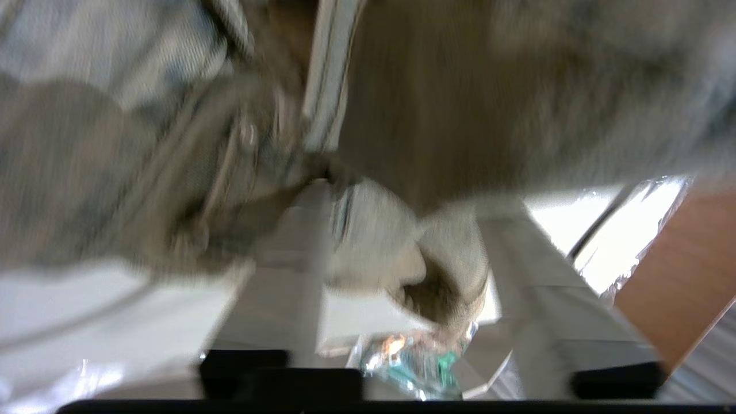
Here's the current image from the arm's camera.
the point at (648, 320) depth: 53.9 centimetres
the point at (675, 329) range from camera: 52.6 centimetres
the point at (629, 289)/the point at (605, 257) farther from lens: the point at (629, 289)
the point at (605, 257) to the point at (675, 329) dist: 18.7 centimetres
